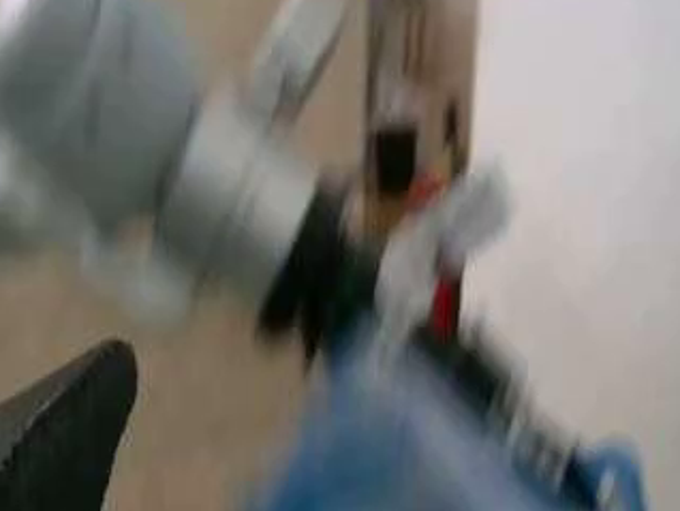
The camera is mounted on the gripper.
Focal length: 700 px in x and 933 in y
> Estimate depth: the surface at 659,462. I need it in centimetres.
The surface at 659,462 sits about 70.7 cm away.
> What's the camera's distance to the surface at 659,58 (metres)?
Its depth is about 0.716 m.
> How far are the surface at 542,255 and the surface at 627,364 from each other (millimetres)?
I'd say 185 mm.
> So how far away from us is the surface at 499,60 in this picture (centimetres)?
Looks like 100.4 cm.
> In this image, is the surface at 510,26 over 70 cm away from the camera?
Yes
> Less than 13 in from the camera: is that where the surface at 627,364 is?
No
